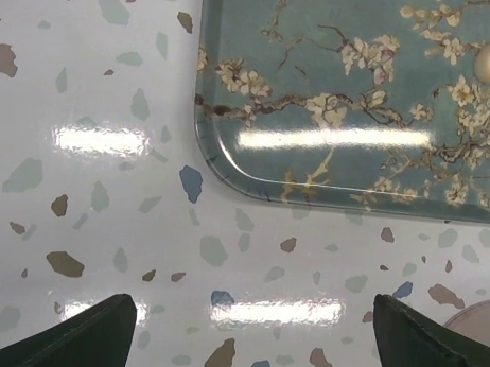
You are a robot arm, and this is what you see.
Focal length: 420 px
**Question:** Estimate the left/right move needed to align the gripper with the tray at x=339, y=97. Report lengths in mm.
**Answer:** Just about 49 mm to the right.

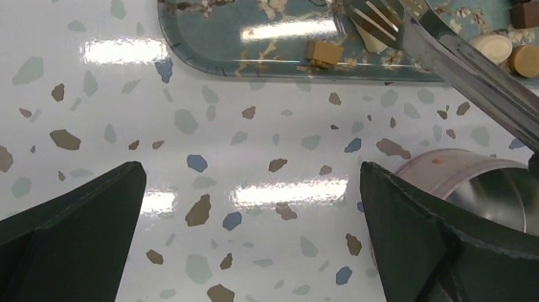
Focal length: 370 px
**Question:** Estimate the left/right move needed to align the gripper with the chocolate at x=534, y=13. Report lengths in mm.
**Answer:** Just about 213 mm to the right.

